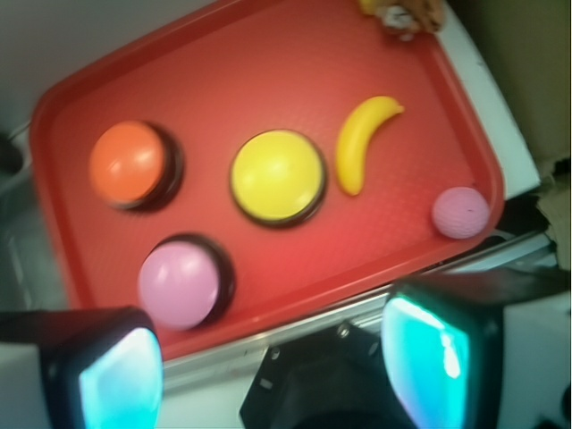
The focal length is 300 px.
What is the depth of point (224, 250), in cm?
27.0
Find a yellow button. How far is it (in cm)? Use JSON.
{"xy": [279, 174], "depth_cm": 23.6}
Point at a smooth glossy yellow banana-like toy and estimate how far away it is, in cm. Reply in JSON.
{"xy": [366, 118], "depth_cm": 24.5}
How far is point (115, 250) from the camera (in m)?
0.28
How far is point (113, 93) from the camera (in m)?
0.30
